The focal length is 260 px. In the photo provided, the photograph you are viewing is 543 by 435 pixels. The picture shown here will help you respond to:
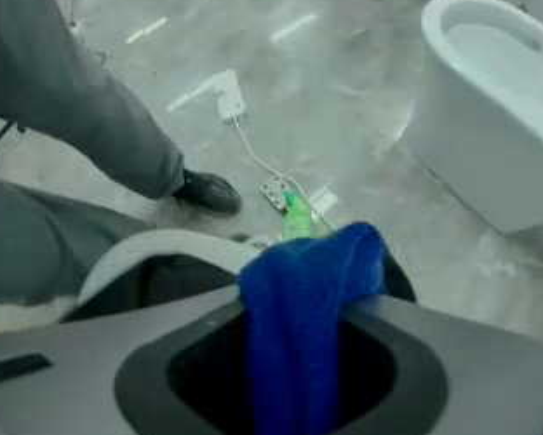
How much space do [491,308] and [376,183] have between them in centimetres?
50.2

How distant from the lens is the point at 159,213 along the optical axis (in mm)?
864

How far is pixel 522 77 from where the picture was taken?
1.161ft

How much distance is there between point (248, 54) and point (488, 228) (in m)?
1.065

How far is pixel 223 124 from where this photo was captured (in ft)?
2.882

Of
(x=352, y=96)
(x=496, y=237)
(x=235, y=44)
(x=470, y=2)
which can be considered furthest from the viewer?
(x=235, y=44)

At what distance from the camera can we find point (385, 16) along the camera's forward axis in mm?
860

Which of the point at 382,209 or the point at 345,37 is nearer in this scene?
the point at 382,209

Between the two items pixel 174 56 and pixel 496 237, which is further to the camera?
pixel 174 56

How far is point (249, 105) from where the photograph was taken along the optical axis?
2.868 feet

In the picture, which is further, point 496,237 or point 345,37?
point 345,37

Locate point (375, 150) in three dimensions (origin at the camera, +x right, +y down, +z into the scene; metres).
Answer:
(0.323, -0.201, 0.758)

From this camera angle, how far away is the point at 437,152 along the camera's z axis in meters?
0.601

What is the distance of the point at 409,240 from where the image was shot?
0.689 metres

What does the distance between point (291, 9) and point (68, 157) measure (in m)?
1.233

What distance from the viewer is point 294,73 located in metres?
0.870

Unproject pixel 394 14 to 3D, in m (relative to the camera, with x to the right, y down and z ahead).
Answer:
(0.543, -0.871, 0.855)

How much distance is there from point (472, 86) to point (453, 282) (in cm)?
53.1

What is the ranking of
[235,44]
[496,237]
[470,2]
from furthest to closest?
[235,44] > [496,237] > [470,2]

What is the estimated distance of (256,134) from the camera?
0.846 metres

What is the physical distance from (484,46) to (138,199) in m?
1.114

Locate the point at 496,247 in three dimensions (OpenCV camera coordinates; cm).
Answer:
(64.7, 12.1, 62.8)

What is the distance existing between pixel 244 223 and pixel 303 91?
1.653ft
